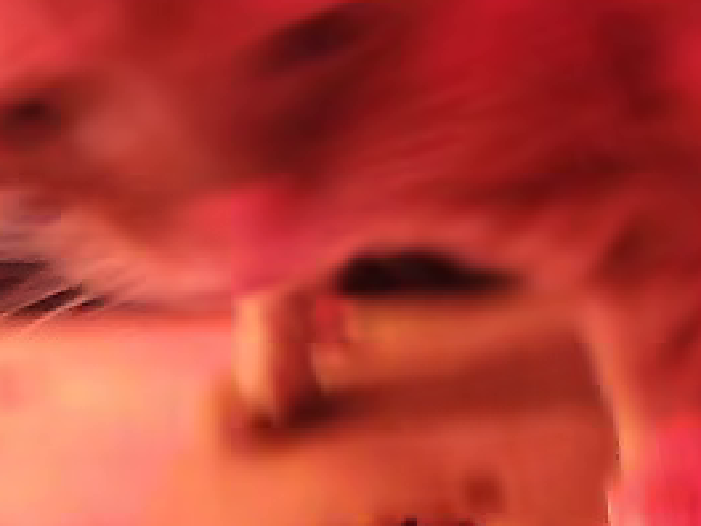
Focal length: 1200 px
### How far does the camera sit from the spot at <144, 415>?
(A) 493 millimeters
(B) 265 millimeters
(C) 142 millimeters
(A)

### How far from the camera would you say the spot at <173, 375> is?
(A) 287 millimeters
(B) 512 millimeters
(B)

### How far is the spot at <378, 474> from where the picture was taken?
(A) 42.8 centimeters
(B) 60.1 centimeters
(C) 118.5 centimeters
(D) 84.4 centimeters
(A)

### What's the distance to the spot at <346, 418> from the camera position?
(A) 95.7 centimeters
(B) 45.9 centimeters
(B)

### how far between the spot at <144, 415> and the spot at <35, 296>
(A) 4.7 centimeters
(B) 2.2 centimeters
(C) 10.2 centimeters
(C)

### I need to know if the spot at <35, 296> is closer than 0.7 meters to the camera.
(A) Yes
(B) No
(A)

